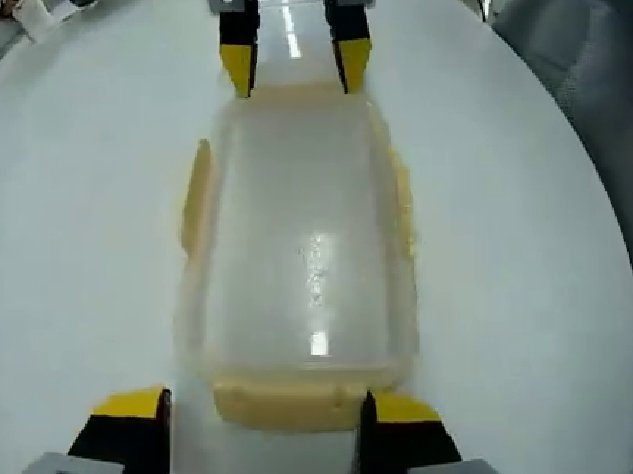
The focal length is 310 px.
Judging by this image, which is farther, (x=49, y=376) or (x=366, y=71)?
(x=366, y=71)

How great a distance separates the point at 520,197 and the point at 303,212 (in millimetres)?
141

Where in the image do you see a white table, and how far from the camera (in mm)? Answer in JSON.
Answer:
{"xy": [53, 267], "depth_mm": 152}

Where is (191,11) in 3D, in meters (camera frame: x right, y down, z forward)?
(-0.151, -0.308, 0.310)

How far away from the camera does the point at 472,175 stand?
17.5cm

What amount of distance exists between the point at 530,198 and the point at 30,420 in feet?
1.157

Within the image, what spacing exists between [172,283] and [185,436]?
3.11 inches

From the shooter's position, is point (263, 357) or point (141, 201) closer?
point (263, 357)

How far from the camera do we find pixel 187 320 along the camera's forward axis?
0.455 ft

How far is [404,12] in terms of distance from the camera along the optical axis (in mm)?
278

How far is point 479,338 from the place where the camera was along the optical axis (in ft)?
0.438

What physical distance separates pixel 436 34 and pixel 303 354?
31.9cm

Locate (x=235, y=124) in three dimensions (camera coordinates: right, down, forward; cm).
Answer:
(-5.3, -7.7, 19.6)

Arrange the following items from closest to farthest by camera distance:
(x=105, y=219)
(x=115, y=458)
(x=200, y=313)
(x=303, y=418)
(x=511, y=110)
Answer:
1. (x=115, y=458)
2. (x=303, y=418)
3. (x=200, y=313)
4. (x=105, y=219)
5. (x=511, y=110)

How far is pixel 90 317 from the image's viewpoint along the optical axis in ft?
0.452

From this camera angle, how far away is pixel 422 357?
0.430 feet

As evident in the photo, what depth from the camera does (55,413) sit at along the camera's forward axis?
110mm

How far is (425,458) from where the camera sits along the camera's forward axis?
0.064 metres
